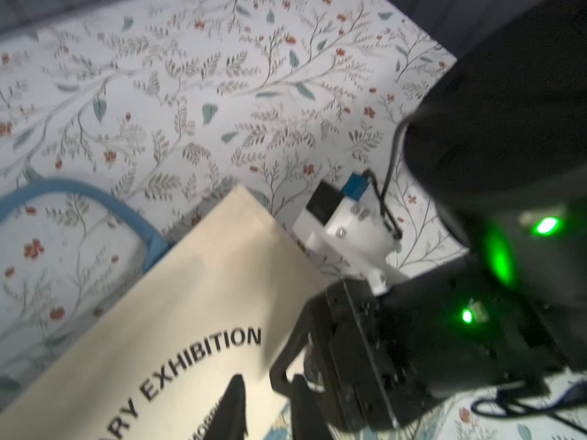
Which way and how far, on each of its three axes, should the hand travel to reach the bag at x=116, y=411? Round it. Left by 11 centimetres, down by 11 centimetres, forward by 6 centimetres.
